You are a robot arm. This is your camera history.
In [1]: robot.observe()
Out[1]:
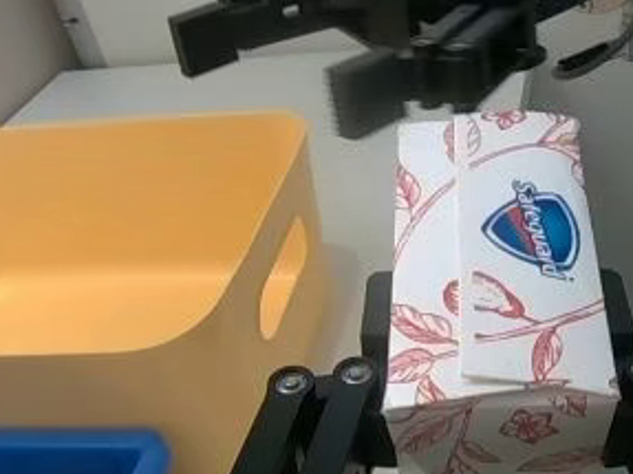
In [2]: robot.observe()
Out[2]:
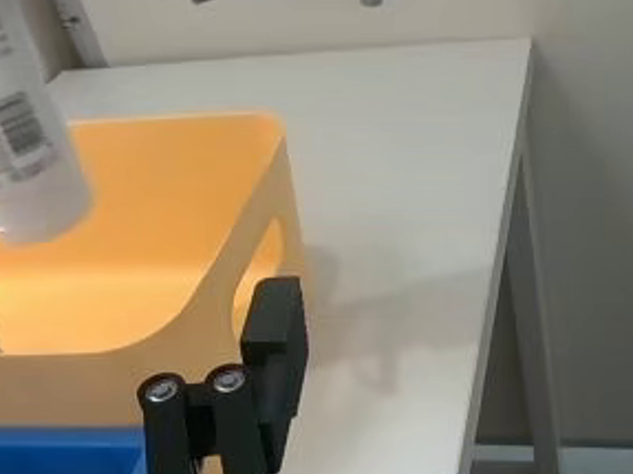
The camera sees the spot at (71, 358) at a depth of 383 millimetres.
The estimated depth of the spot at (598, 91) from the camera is 832 millimetres.
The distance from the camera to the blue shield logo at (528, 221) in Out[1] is 153 millimetres.
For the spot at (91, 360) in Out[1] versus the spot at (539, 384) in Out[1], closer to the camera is the spot at (539, 384) in Out[1].
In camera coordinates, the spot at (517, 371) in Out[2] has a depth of 1084 millimetres.
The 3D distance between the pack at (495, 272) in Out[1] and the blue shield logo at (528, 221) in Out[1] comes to 12 millimetres.
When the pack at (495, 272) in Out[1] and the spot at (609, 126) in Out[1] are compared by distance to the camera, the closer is the pack at (495, 272) in Out[1].
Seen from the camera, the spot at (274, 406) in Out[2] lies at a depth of 160 millimetres.
